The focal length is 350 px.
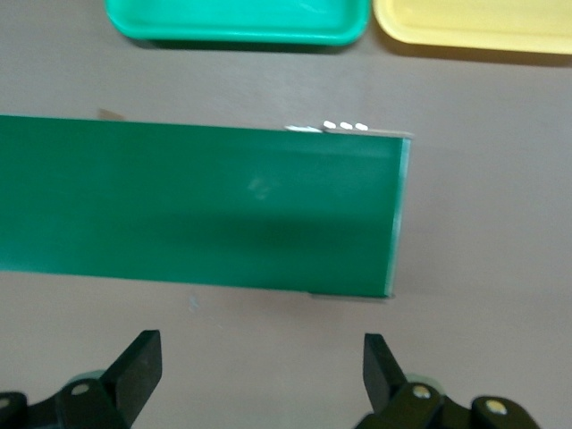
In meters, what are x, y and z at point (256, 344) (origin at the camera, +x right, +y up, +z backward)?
(-0.039, -0.156, -0.418)

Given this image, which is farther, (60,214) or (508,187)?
(508,187)

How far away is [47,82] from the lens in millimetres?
369

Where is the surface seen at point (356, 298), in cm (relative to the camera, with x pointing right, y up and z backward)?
(6.5, -7.9, -33.4)

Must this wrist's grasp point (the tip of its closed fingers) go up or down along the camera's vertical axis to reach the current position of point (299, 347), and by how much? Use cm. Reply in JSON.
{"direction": "down", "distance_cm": 9.9}

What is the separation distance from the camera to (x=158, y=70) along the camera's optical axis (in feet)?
1.192

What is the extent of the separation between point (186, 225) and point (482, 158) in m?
0.316

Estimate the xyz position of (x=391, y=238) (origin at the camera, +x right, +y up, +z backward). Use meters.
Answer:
(0.096, -0.021, -0.322)

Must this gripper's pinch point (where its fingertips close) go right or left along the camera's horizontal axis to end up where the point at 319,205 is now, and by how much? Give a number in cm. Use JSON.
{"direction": "right", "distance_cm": 3.9}

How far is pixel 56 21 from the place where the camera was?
357 millimetres

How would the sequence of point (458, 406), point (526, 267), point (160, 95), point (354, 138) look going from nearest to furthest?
point (458, 406) < point (354, 138) < point (160, 95) < point (526, 267)

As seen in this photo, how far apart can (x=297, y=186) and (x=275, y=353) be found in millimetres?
223

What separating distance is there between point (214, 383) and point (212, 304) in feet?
0.351

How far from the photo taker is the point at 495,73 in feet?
1.161

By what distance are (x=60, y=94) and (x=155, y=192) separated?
175 millimetres

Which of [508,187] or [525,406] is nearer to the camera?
[508,187]

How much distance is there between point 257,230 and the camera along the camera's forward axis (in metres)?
0.321

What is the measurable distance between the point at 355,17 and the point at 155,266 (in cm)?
30.6

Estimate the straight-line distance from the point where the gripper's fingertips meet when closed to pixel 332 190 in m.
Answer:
0.177

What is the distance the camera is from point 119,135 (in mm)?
308

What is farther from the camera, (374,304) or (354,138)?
(374,304)

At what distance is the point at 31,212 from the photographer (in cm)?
32.3

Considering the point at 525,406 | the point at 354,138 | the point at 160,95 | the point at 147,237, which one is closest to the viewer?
the point at 354,138

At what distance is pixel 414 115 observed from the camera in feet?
1.195

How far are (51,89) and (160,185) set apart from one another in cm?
18.5

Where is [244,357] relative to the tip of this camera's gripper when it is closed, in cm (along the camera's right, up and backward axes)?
(-4.3, -11.4, -25.8)

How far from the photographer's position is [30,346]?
0.427m
